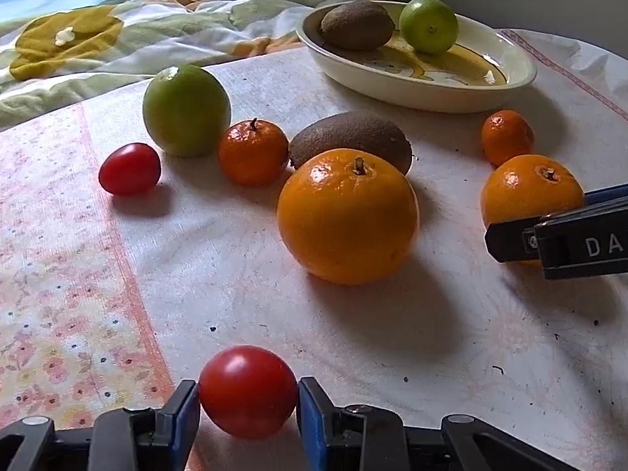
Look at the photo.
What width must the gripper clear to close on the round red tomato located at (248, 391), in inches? Something like 1.2 in.
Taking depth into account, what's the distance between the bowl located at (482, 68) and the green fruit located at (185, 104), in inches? They're about 10.7 in apart.
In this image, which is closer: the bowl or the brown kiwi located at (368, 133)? the brown kiwi
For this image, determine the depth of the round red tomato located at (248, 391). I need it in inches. It's 5.4 in away.
